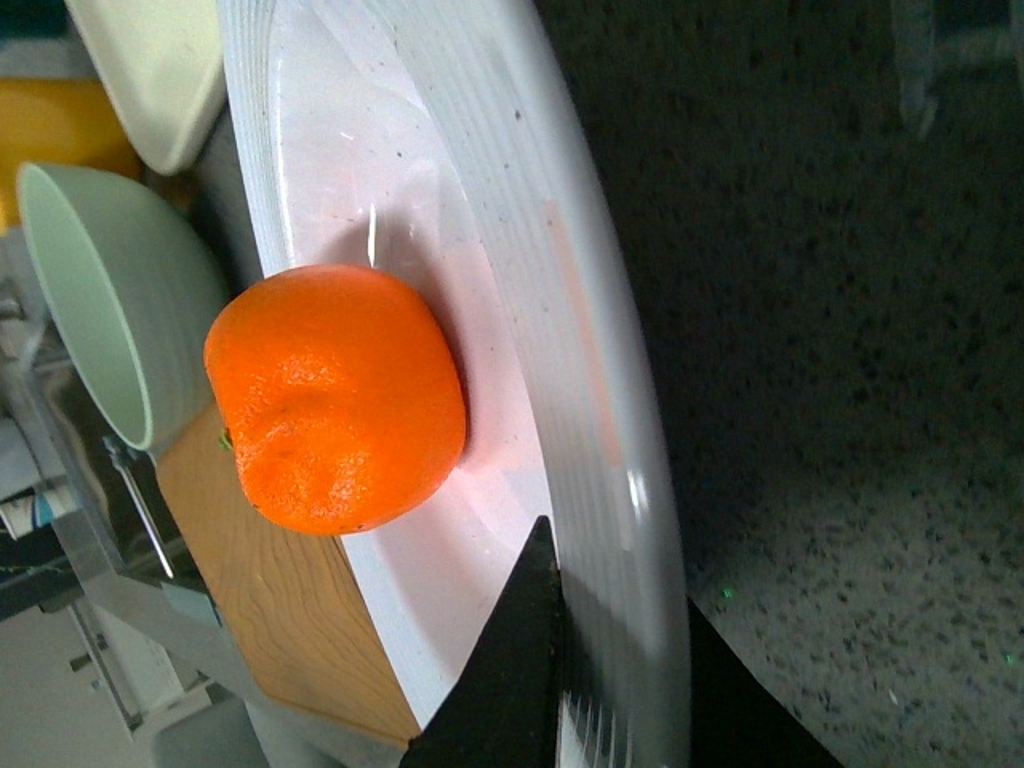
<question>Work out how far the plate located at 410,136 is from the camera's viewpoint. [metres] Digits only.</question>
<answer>0.149</answer>
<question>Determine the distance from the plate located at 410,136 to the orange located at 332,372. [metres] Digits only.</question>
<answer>0.058</answer>
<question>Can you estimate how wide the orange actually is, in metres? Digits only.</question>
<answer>0.055</answer>
